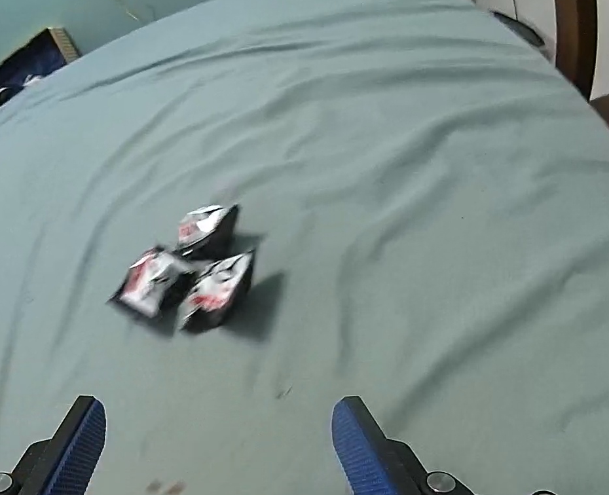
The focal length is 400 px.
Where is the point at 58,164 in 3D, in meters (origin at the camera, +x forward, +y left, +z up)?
(0.500, 0.348, 0.132)

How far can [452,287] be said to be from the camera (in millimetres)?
259

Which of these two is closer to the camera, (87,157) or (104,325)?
(104,325)

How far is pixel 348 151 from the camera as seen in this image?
0.36 m

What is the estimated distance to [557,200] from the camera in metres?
0.28

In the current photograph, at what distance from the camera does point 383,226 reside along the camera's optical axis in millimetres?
302

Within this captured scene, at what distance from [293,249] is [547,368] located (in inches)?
7.91

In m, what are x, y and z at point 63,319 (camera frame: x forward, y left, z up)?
(0.312, 0.215, -0.062)

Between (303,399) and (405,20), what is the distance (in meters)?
0.53

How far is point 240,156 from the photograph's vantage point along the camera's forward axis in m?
0.39

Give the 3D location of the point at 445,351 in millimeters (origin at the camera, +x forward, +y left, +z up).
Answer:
(233, -89, -61)

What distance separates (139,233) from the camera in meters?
0.36

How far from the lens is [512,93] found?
0.37 meters

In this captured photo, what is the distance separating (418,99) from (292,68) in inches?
6.92

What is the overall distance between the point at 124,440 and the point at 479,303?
0.26 m

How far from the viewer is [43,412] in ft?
0.84

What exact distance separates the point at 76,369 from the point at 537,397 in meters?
0.34

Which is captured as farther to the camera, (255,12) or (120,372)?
(255,12)

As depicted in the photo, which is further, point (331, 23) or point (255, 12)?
point (255, 12)

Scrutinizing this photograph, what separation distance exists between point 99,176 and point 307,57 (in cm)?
30.6

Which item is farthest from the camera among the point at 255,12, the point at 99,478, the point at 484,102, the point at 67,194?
the point at 255,12

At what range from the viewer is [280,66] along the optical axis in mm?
493

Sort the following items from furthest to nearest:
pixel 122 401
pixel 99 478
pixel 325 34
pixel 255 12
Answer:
1. pixel 255 12
2. pixel 325 34
3. pixel 122 401
4. pixel 99 478
